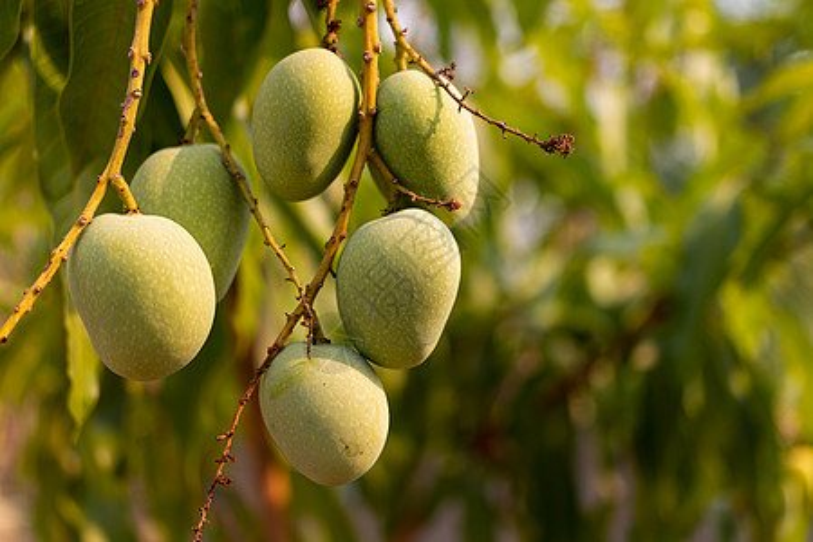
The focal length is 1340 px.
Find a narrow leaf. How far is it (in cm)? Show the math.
Position in the image: (80, 369)
Endpoints: (65, 289), (78, 436)
Span in the image = √((78 − 65)² + (436 − 289)²) = 148 px
True span ≈ 10.5 cm
Depth = focal length × true span / span in the image = 1340 × 10.5 / 148 = 95.1 cm
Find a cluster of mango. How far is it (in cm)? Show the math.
Position in the image: (374, 266)
Endpoints: (114, 371), (472, 132)
Span in the image = √((472 − 114)² + (371 − 132)²) = 430 px
True span ≈ 24.0 cm
Depth = focal length × true span / span in the image = 1340 × 24.0 / 430 = 74.8 cm
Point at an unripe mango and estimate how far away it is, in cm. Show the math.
Position in the image: (141, 293)
Endpoints: (111, 215), (172, 373)
Span in the image = √((172 − 111)² + (373 − 215)²) = 169 px
True span ≈ 9.0 cm
Depth = focal length × true span / span in the image = 1340 × 9.0 / 169 = 71.4 cm
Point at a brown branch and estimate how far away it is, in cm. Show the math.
Position in the image: (409, 192)
Endpoints: (369, 159), (456, 210)
Span in the image = √((456 − 369)² + (210 − 159)²) = 101 px
True span ≈ 5.8 cm
Depth = focal length × true span / span in the image = 1340 × 5.8 / 101 = 77.0 cm
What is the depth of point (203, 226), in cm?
78.7
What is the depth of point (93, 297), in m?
0.717
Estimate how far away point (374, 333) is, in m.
0.749
